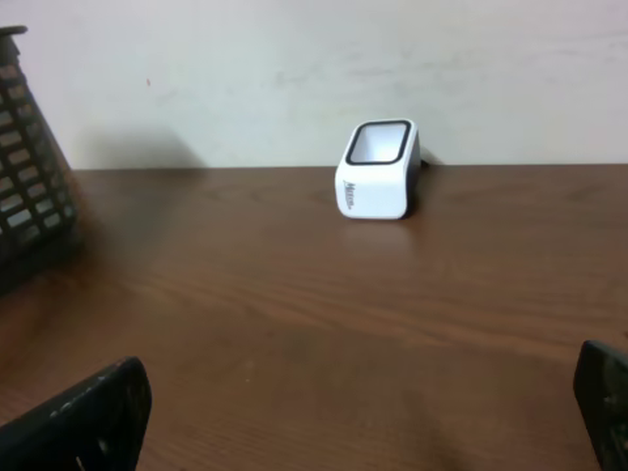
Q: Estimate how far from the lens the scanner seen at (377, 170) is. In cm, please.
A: Depth: 47.7 centimeters.
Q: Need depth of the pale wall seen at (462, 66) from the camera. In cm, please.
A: The pale wall seen at (462, 66) sits about 52.8 centimeters away.
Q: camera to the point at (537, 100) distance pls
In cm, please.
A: Depth: 50.7 centimeters.
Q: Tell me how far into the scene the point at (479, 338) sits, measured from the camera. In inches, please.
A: Roughly 12.4 inches.
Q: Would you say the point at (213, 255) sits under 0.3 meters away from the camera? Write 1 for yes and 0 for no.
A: 0
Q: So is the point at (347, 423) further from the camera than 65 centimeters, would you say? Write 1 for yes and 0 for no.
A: 0
